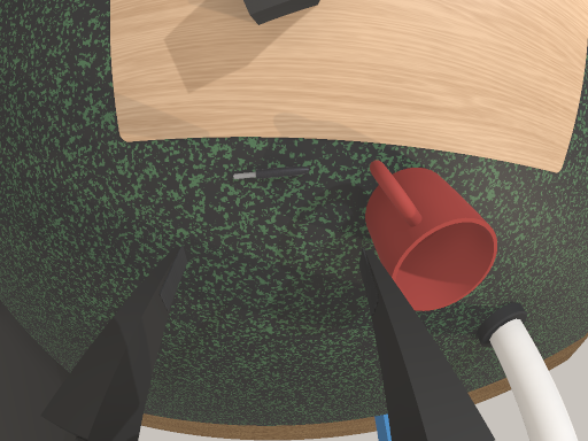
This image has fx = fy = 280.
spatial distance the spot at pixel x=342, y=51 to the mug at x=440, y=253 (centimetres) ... 18.3
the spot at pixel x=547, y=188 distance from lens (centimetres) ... 21.5
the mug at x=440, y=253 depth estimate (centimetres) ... 22.1
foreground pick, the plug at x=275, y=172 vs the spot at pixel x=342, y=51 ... spot at pixel x=342, y=51
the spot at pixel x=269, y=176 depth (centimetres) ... 20.5
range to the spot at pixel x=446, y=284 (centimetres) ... 19.6
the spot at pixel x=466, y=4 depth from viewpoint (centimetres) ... 13.2
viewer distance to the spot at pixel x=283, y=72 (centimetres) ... 16.9
